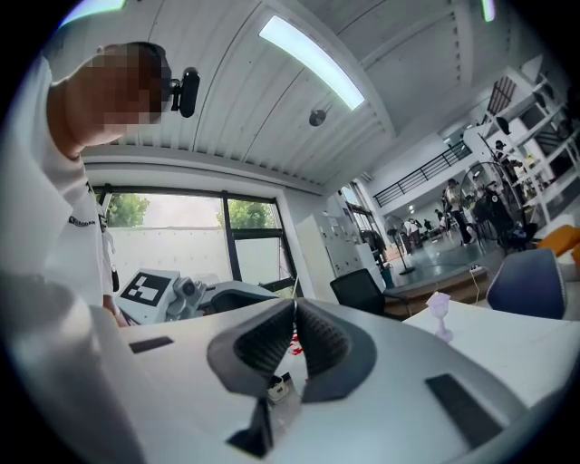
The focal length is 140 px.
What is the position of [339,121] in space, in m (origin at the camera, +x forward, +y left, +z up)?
(1.620, -0.625, 1.577)

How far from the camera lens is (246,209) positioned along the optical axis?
2.155m

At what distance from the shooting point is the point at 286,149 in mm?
1926

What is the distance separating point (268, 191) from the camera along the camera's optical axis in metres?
2.303

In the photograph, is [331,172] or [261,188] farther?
[331,172]

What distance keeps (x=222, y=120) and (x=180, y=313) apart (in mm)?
1873

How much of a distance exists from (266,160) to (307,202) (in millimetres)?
1117

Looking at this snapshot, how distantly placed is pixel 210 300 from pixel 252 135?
77.39 inches

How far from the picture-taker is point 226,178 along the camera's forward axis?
5.607 ft

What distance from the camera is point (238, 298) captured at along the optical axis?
6.78 inches

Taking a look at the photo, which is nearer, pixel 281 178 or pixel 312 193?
pixel 281 178

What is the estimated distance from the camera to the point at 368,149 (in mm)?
2170

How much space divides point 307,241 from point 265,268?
2.464 feet

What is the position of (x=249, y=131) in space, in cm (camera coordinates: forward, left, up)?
(146.1, 58.8, 125.5)

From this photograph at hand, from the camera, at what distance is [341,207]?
11.851ft

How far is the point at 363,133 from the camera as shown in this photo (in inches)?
74.95

